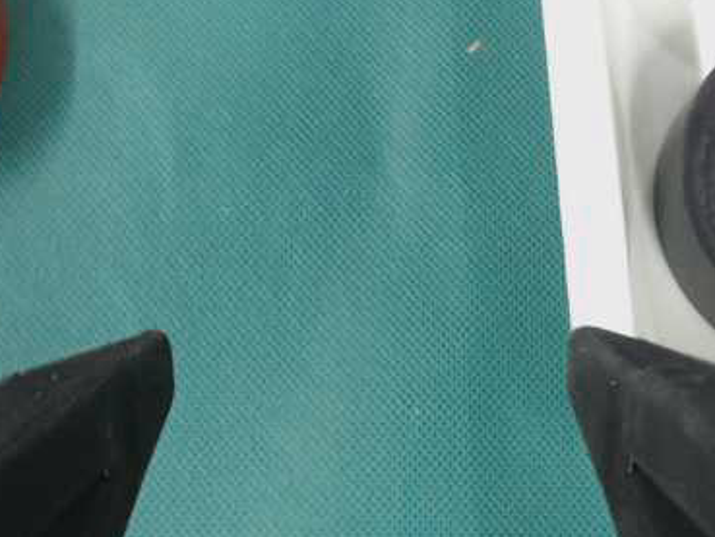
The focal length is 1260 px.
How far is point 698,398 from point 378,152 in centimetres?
14.9

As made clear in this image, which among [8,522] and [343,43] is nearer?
[8,522]

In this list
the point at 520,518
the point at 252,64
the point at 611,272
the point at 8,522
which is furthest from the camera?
the point at 252,64

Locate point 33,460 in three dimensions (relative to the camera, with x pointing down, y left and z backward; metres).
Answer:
(0.017, 0.029, -0.111)

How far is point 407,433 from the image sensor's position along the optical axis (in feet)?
0.800

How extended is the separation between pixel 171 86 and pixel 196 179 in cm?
2.1

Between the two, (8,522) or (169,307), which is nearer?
(8,522)

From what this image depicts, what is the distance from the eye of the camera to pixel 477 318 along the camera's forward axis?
25.0 centimetres

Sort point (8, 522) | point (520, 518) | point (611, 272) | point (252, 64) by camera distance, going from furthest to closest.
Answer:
point (252, 64), point (520, 518), point (611, 272), point (8, 522)

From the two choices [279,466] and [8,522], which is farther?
[279,466]

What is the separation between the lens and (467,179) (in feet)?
0.846

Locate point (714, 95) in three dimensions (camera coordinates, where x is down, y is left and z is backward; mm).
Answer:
(-33, -68, -243)

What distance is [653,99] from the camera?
26.3 cm

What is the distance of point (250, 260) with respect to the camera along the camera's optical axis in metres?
0.252

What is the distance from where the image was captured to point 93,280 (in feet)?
0.820

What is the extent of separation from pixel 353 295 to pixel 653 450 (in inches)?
5.17

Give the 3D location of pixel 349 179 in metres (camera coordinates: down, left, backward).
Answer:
(-0.018, 0.002, -0.257)

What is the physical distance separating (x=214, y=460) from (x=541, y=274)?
0.075m

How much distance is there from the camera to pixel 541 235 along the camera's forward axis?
0.255 meters

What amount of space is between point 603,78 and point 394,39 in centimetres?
6.0

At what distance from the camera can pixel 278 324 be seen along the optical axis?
0.249 metres

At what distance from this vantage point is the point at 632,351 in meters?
0.136

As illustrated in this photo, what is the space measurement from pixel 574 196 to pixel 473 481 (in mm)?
62
